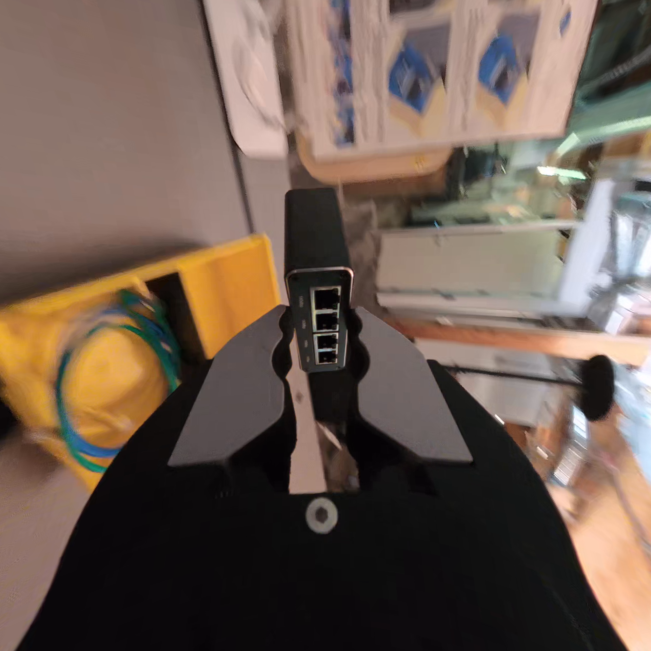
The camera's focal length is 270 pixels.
Q1. I'd like the distance from the camera to the worktop at [105, 141]. Use centimetres.
A1. 29.3

Q2. Say how far the switch at [318, 317] is from the worktop at [105, 141]. Use centimetres.
A2. 34.6

Q3. Find the distance between the spot at [285, 113] and the camera. Use centimetres.
A3. 106.9

Q4. Say how far the spot at [500, 290] is from the spot at [285, 113]. Use centimetres.
A4. 378.8

Q5. Estimate the distance between the camera and the switch at [318, 317]. Use centimetres.
A5. 12.6

